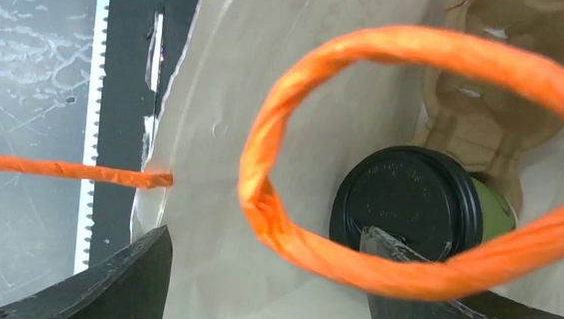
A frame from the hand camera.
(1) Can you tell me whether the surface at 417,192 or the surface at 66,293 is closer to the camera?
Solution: Looks like the surface at 66,293.
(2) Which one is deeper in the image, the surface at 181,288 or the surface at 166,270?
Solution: That's the surface at 181,288.
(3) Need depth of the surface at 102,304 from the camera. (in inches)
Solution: Estimated at 3.3 in.
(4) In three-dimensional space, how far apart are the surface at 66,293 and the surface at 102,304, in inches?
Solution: Approximately 0.3 in.
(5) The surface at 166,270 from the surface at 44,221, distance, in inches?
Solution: I'd say 12.8 in.
